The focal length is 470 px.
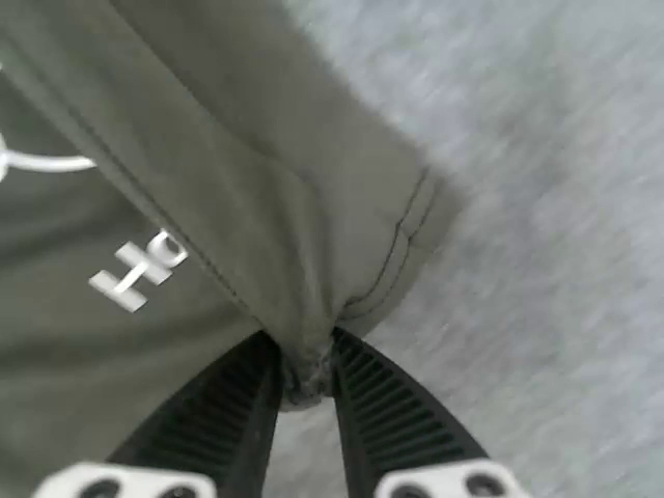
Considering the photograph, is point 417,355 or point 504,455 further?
point 504,455

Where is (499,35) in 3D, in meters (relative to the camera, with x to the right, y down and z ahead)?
(0.066, -0.089, 0.196)

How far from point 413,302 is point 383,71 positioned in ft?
0.322

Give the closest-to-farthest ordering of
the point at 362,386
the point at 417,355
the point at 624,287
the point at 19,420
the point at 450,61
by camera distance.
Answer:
the point at 362,386 < the point at 19,420 < the point at 450,61 < the point at 417,355 < the point at 624,287

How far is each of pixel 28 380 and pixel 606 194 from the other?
0.827ft

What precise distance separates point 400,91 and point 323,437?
153 mm

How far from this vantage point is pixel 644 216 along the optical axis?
0.773 ft

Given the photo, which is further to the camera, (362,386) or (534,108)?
(534,108)

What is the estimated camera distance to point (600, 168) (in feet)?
0.730

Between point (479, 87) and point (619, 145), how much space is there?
0.264 feet

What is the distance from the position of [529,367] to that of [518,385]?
0.035 feet

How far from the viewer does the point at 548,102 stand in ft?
0.683

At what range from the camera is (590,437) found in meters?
0.256

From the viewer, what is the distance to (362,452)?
0.085 metres

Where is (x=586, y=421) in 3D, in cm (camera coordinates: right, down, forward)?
(13.2, 9.3, 25.3)

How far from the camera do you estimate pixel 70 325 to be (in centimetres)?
15.8

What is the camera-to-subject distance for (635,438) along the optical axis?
0.871ft

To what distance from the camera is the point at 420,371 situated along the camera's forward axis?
21.7cm

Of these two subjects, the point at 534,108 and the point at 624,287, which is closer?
the point at 534,108

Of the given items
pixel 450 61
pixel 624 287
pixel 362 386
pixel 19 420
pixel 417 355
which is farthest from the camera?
pixel 624 287

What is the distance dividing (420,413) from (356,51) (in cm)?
14.0

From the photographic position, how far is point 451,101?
0.642ft

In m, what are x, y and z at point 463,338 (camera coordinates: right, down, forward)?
(0.057, 0.042, 0.220)
